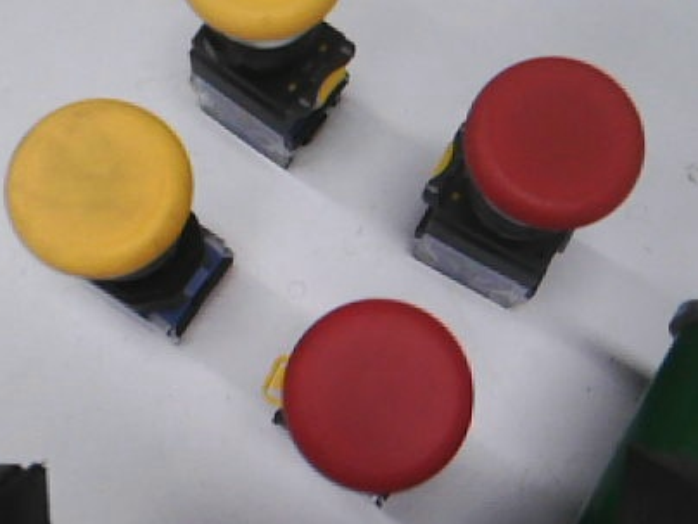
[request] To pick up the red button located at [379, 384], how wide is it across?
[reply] 3.8 cm.
